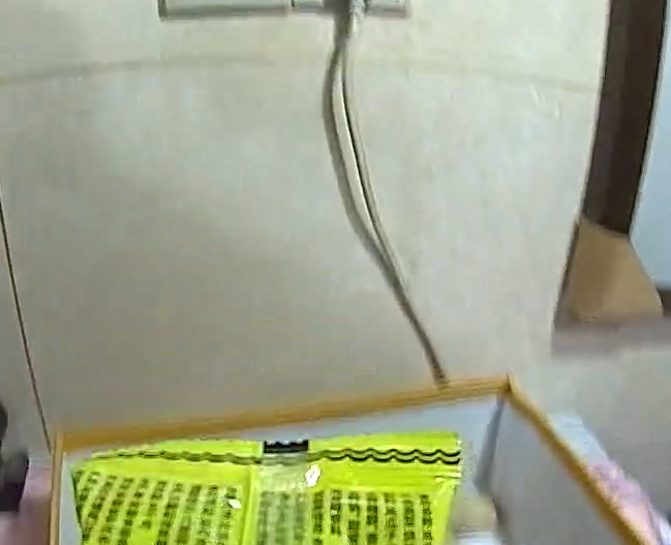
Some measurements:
Q: Work out how far pixel x=522, y=530 is from pixel x=591, y=461. (in inches)
A: ~6.3 inches
Q: How far away from the viewer does pixel x=591, y=461 sit, in inches?
A: The camera is 21.9 inches from pixel x=591, y=461.
Q: Estimate depth: pixel x=522, y=530. (in inches)
A: Roughly 17.2 inches from the viewpoint.
Q: In this photo, does pixel x=81, y=232 lie less than 30 inches from the point the shot was taken from? Return a boolean.
A: True
Q: Tell me the distance between pixel x=81, y=232 and pixel x=34, y=237. (in inches)
A: About 1.4 inches, straight-line.
Q: distance camera pixel x=34, y=237
(in inches)
A: About 17.4 inches from the camera.
Q: How far from the camera would you say pixel x=364, y=151 is, in inches?
A: Pixel x=364, y=151 sits about 18.8 inches away.
Q: how far behind pixel x=346, y=472, depth-wise, is pixel x=298, y=225, in inches?
A: Roughly 14.6 inches farther from the camera.
